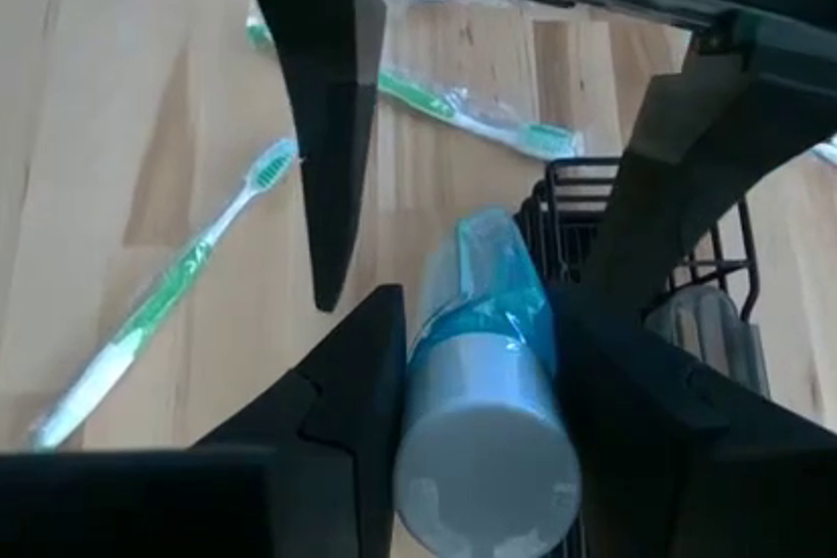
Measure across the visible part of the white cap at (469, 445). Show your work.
True size: about 1.9 cm
Endpoints: (401, 445), (571, 445)
Apparent size = 571 - 401 = 170 px
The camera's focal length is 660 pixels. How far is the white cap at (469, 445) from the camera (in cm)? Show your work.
Distance = focal length * true size / apparent size = 660 * 1.9 / 170 = 7.4 cm
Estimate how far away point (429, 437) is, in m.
0.073
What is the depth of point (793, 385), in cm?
32.2
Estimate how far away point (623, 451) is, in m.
0.072
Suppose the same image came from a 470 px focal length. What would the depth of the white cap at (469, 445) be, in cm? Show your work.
Distance = focal length * true size / apparent size = 470 * 1.9 / 170 = 5.3 cm
